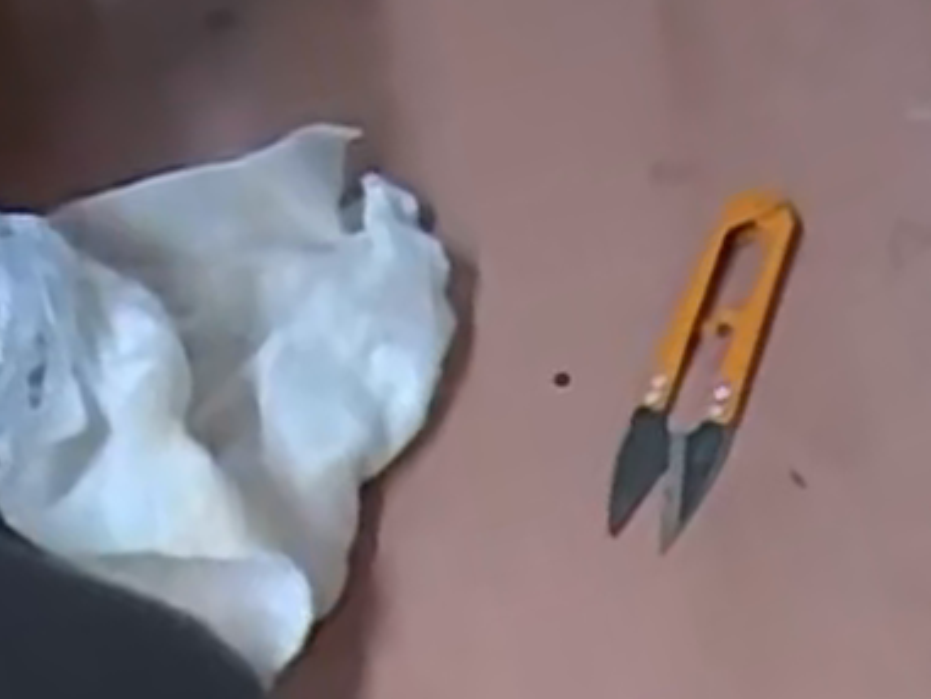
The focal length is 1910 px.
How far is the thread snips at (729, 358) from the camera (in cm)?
45.9
